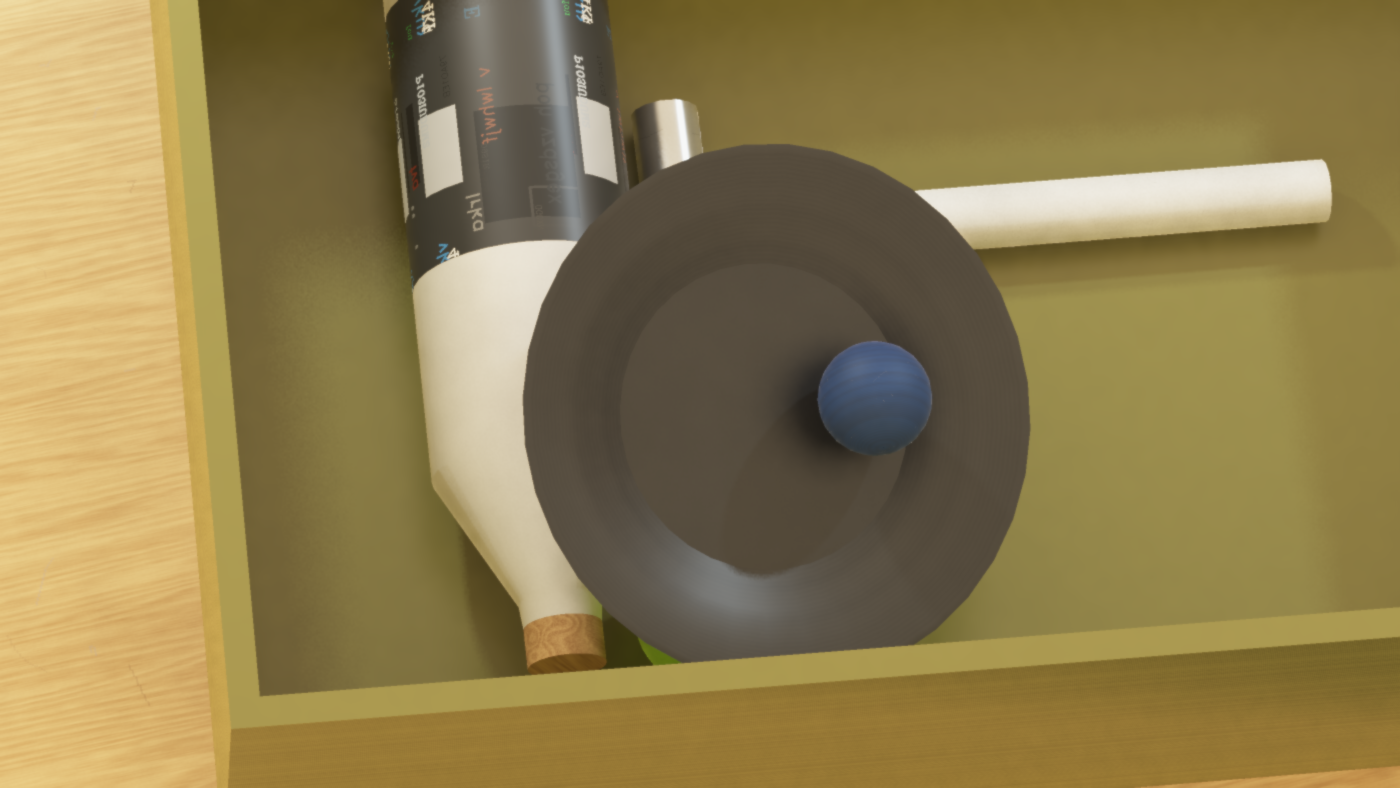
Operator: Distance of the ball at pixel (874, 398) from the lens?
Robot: 2.2 meters
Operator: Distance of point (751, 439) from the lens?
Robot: 2.2 meters
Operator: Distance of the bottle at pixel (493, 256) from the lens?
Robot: 2.2 meters
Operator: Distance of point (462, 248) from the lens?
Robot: 2.2 meters
